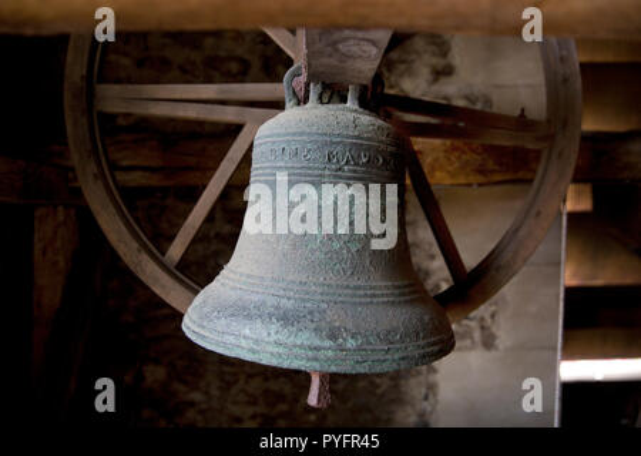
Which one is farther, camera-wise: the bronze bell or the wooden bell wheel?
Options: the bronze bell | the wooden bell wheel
the wooden bell wheel
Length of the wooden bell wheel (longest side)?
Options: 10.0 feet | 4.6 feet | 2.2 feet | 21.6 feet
4.6 feet
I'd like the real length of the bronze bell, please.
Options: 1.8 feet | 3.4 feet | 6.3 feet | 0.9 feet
1.8 feet
